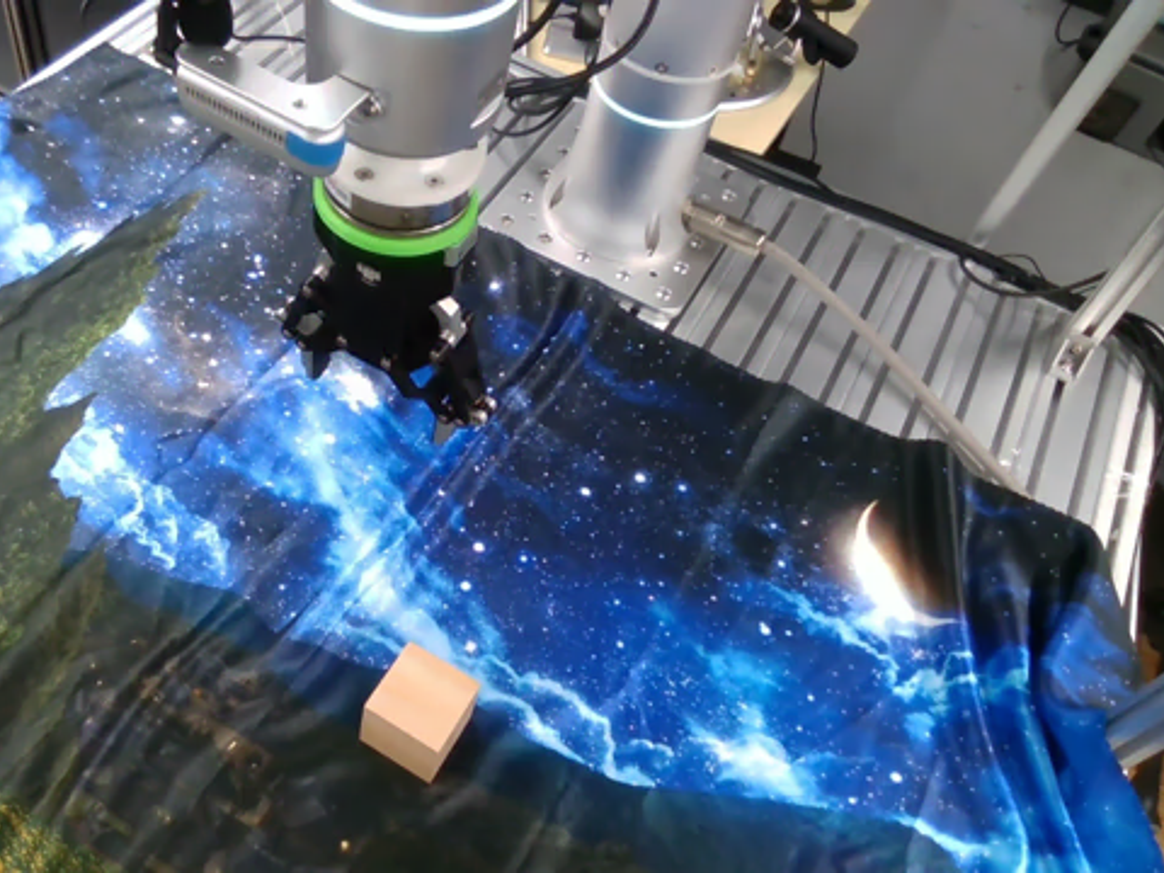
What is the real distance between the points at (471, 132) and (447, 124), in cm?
1.8
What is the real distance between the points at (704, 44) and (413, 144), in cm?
53.6
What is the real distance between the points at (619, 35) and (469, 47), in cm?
55.5
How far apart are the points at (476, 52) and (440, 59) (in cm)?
1.6
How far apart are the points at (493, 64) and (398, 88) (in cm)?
4.6
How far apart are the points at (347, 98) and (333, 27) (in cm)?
3.2
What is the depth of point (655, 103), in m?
1.001
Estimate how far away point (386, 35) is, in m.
0.470
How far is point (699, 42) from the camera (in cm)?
95.0
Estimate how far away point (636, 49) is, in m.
0.974
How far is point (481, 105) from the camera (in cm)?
51.5
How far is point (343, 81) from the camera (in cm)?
49.8
